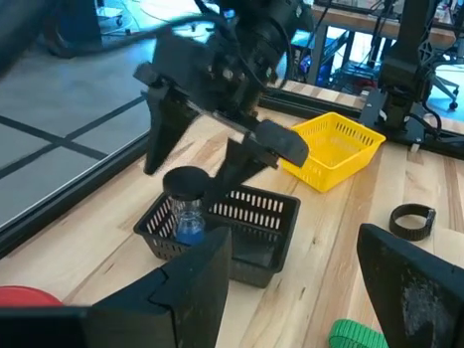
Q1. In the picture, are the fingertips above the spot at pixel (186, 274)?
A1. yes

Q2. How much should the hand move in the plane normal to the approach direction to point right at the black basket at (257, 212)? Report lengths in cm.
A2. 2.6 centimetres left; 11.6 centimetres down

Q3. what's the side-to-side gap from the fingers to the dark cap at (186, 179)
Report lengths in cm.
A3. 9.2 centimetres left

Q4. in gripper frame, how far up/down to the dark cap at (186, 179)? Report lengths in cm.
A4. 5.0 centimetres down

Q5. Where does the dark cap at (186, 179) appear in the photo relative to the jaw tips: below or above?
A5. above

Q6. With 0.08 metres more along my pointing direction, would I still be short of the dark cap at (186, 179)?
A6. yes

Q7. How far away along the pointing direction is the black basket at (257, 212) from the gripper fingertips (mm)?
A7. 267 millimetres

